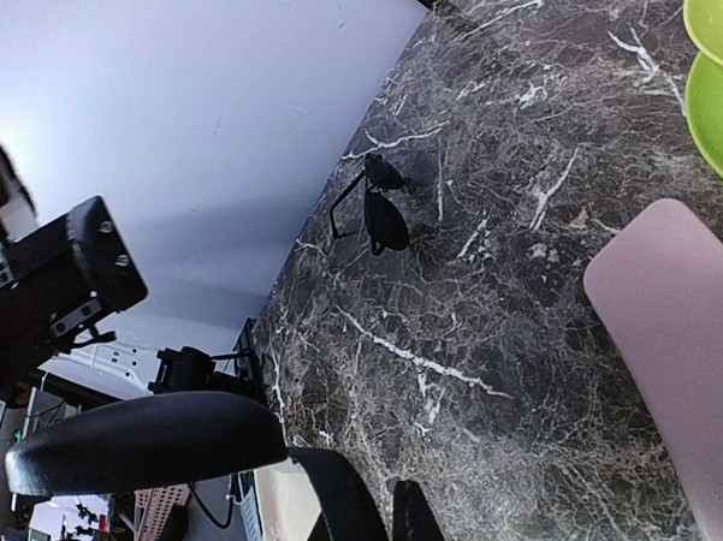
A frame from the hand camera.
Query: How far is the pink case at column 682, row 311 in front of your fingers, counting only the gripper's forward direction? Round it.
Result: About 6cm
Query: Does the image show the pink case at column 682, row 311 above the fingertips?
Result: Yes
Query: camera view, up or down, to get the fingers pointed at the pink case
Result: Up
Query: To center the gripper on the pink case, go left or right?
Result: Right
